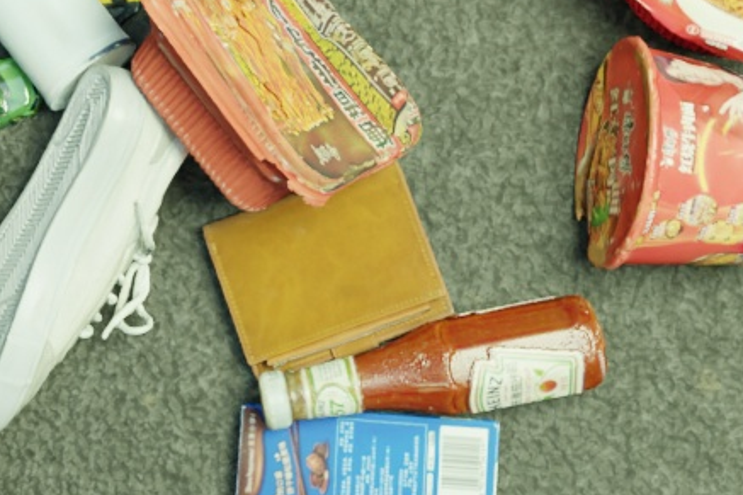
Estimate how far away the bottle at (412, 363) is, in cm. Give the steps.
Opposite edges: (262, 405), (604, 339)
Physical size ≈ 20.8 cm
Size in pixels = √((604 - 262)² + (405 - 339)²) = 348 px
Focal length ≈ 1560 px
Distance from the camera = focal length × physical size / size in pixels = 1560 × 20.8 / 348 = 93.2 cm
